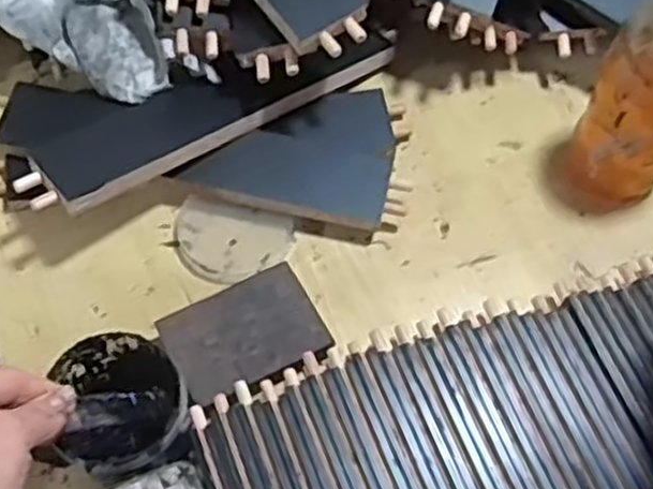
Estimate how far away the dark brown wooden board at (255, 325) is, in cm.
53.5
